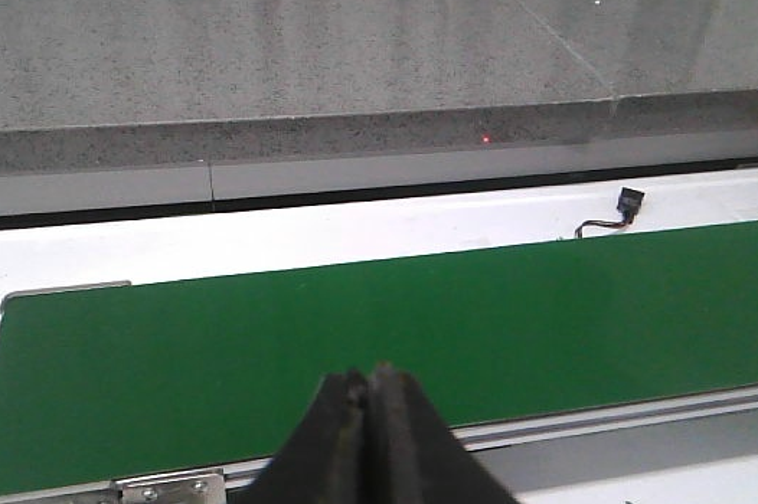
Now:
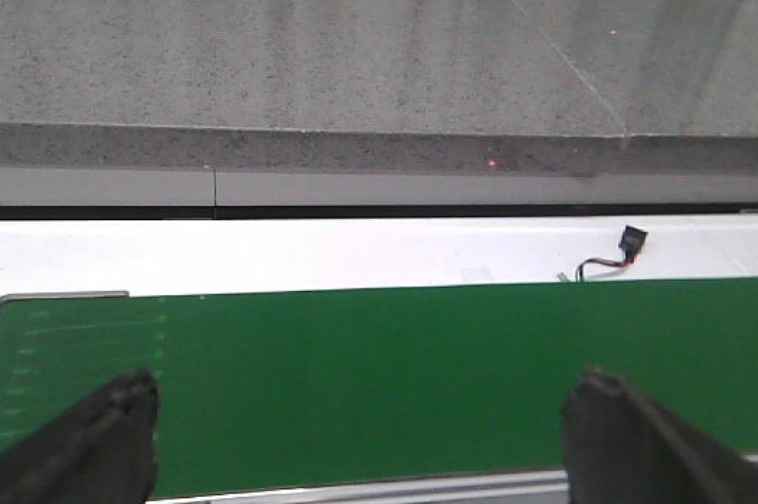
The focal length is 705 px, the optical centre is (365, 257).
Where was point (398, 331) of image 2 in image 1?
[399, 300]
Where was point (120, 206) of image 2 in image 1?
[120, 207]
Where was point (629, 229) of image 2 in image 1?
[625, 191]
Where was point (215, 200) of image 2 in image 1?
[212, 195]
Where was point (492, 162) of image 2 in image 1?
[483, 135]
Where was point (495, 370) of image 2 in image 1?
[497, 330]
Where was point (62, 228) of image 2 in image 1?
[65, 232]
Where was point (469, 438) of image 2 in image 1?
[474, 395]
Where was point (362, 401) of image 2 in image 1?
[367, 367]
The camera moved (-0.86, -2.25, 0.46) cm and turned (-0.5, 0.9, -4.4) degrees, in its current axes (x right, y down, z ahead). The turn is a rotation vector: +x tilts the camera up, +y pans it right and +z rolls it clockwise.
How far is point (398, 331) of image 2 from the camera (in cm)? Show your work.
Same point in image 1: (399, 300)
Lens distortion: small
Corrected for the turn = (399, 300) rotated by (0.5, -0.9, 4.4) degrees = (385, 296)
Disparity in y = 296 - 331 = -35 px
Pixels from centre = 296 - 257 = 39 px
Depth = (focal length × move down - pixels from centre × move ahead) / disparity = (705 × (-2.25) - 39 × 0.46) / (-35) = (-1586.25 - 17.94) / (-35) = -1604.19 / (-35) = 45.8 cm
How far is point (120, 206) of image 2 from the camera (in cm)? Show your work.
Same point in image 1: (120, 207)
Lens distortion: small
Corrected for the turn = (120, 207) rotated by (0.5, -0.9, 4.4) degrees = (112, 181)
Disparity in y = 181 - 206 = -25 px
Pixels from centre = 181 - 257 = -76 px
Depth = (focal length × move down - pixels from centre × move ahead) / disparity = (705 × (-2.25) - (-76) × 0.46) / (-25) = (-1586.25 - (-34.96)) / (-25) = -1551.29 / (-25) = 62.1 cm
